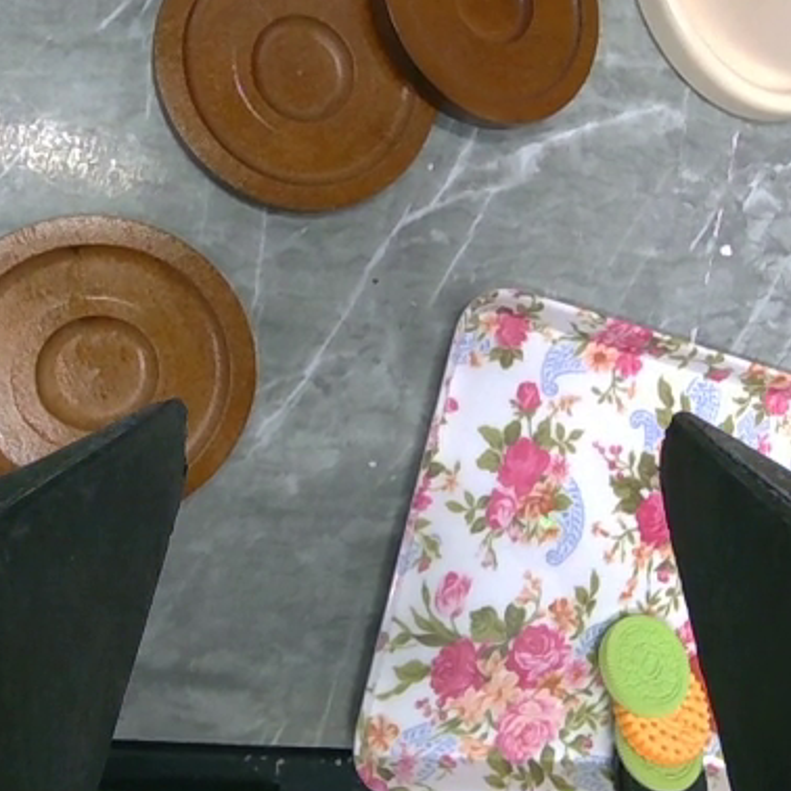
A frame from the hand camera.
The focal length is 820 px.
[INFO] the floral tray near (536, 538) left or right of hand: Right.
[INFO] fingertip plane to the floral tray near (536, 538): 0.080 m.
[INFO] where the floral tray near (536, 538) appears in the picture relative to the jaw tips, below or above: Below.
